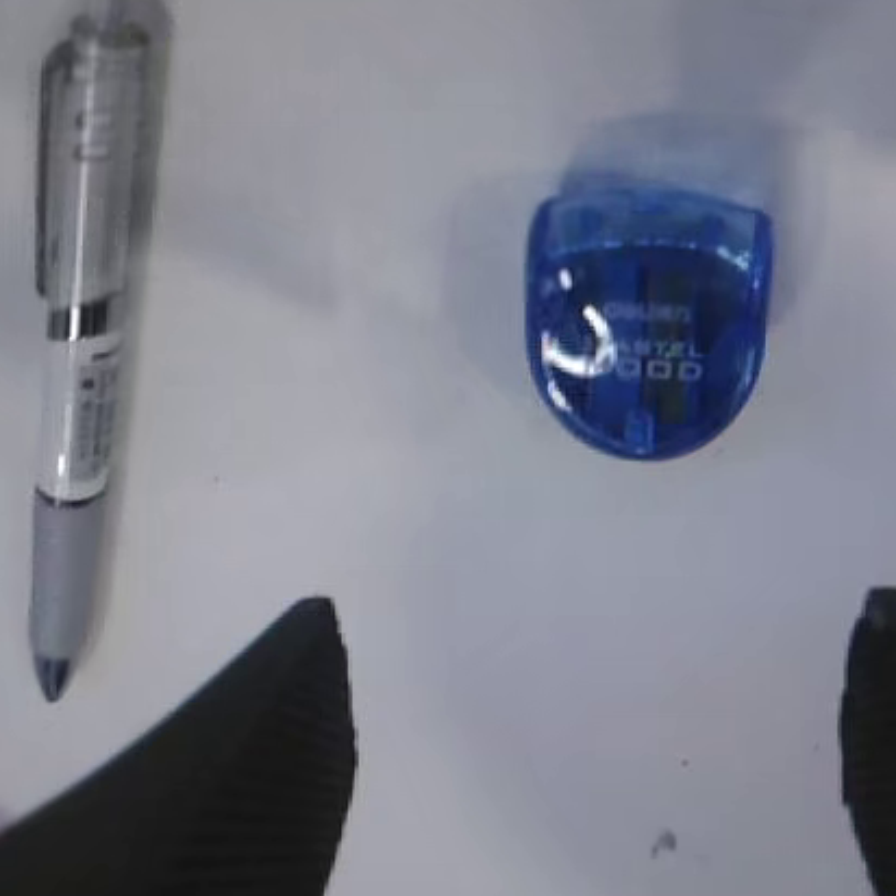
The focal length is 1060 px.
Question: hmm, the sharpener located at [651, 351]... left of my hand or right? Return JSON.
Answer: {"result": "right"}

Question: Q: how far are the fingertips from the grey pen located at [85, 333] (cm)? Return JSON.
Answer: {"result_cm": 10.8}

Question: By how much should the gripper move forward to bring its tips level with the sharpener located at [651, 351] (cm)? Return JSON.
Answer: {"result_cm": 4.5}

